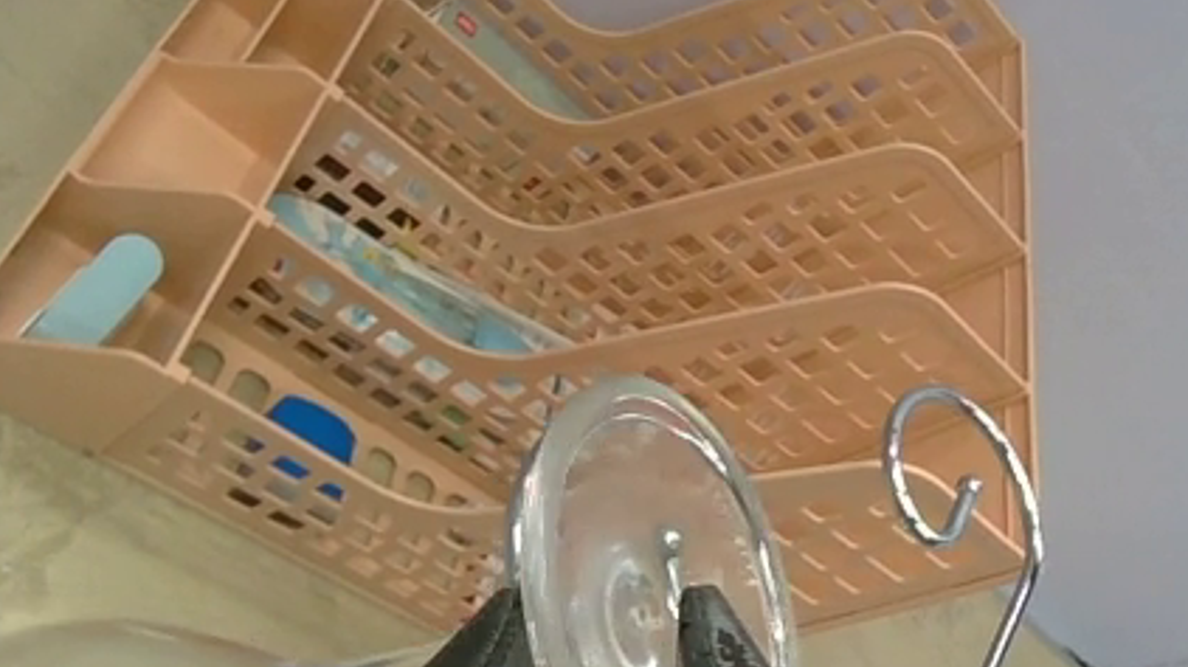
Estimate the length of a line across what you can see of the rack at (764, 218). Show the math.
Actual span ≈ 39.2 cm
Edge pixels: (78, 149), (1028, 364)
Apparent span = √((1028 − 78)² + (364 − 149)²) = 974 px
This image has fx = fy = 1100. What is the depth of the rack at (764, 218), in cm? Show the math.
Depth = focal length × actual span ÷ apparent span = 1100 × 39.2 ÷ 974 = 44.3 cm
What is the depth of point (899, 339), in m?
0.422
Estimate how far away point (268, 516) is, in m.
0.458
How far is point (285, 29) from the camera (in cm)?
52.9
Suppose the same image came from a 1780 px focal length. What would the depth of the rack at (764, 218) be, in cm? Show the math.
Depth = focal length × actual span ÷ apparent span = 1780 × 39.2 ÷ 974 = 71.6 cm
